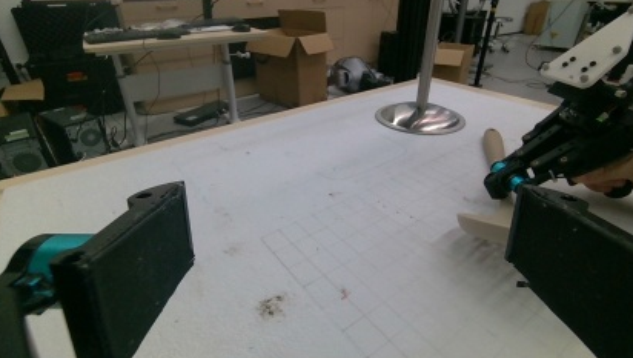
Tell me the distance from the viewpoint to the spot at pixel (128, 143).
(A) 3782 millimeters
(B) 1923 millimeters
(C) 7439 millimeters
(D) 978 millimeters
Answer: (B) 1923 millimeters
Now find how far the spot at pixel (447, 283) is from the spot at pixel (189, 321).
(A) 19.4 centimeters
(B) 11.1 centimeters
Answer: (A) 19.4 centimeters
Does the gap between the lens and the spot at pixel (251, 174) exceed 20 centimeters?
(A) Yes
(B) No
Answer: (A) Yes
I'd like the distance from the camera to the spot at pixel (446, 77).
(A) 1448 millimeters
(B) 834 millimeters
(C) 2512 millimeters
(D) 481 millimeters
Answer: (C) 2512 millimeters
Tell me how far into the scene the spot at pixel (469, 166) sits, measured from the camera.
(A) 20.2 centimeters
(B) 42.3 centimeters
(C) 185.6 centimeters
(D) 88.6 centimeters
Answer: (B) 42.3 centimeters
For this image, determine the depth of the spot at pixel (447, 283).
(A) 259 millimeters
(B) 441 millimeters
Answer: (A) 259 millimeters
